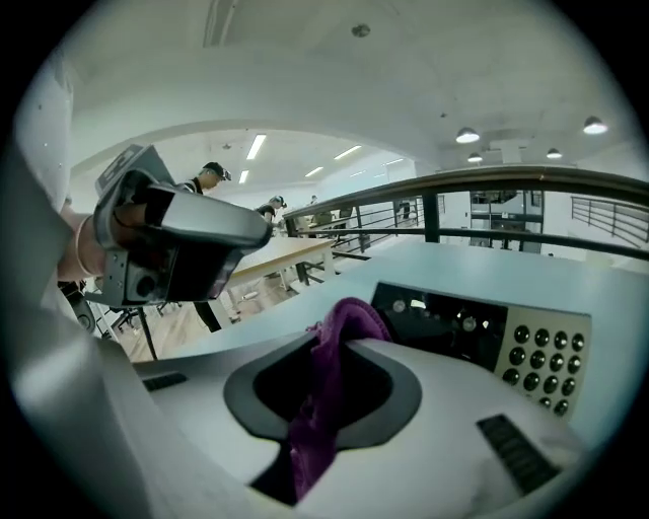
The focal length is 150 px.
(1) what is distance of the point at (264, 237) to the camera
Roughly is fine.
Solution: Around 11 cm.
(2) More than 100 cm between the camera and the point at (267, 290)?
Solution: Yes.
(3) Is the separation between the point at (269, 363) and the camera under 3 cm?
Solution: No.
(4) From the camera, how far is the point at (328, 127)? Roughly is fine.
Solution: Around 192 cm.
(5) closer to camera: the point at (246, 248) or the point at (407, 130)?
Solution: The point at (246, 248).
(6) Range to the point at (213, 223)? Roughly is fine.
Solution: Around 9 cm.
